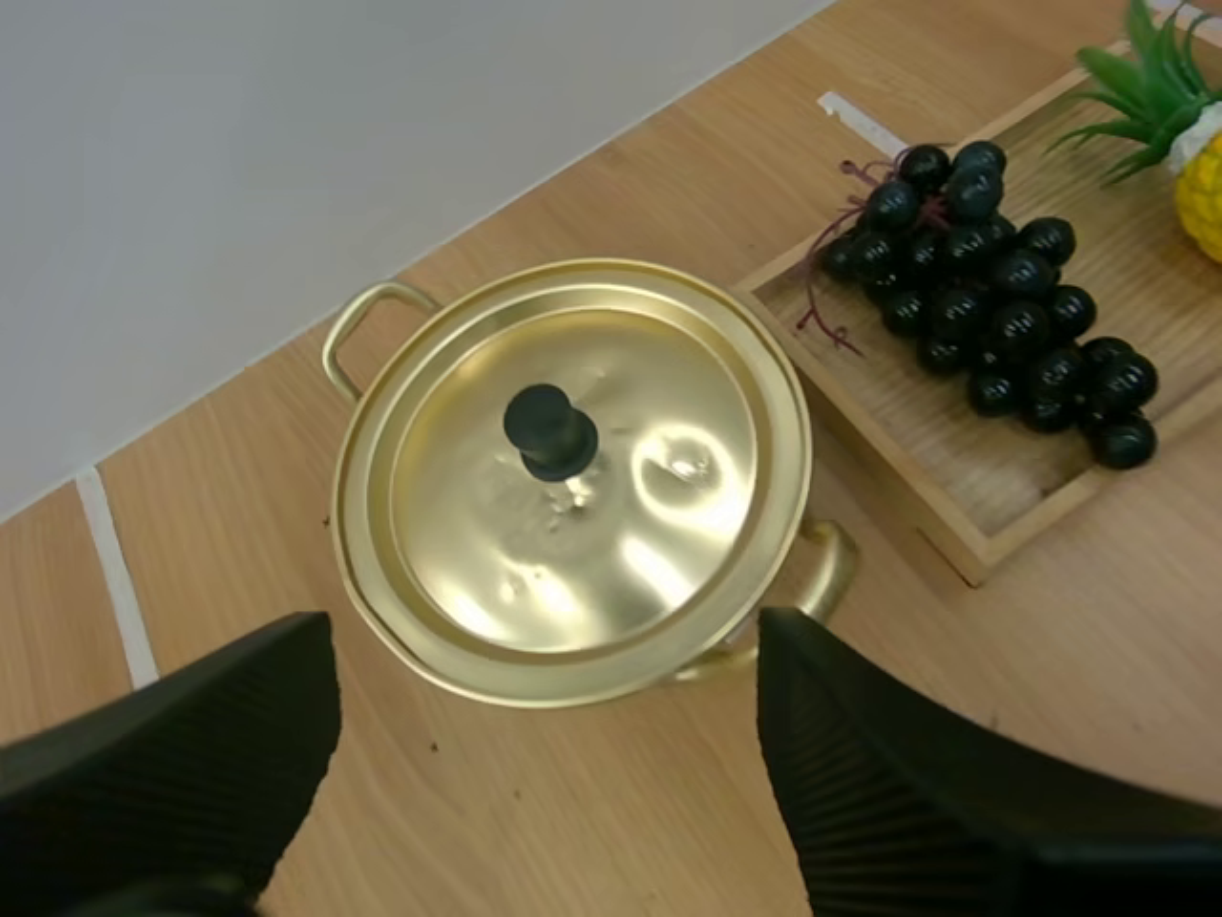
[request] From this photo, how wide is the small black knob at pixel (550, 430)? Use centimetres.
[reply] about 3.4 centimetres
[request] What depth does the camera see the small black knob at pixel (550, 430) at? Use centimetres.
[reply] about 23.4 centimetres
